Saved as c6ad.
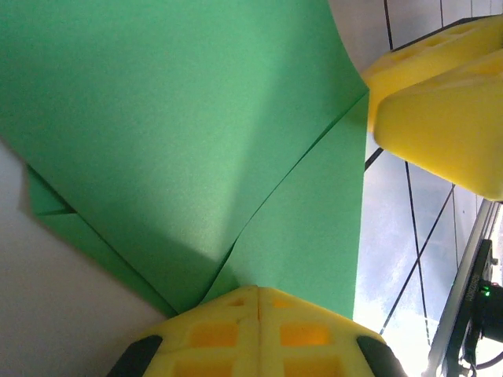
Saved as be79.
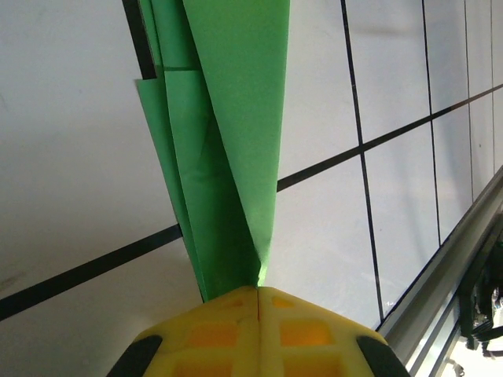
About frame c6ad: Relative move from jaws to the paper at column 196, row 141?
15 mm left, then 48 mm up, then 8 mm forward

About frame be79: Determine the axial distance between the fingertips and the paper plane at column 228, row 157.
~14 mm

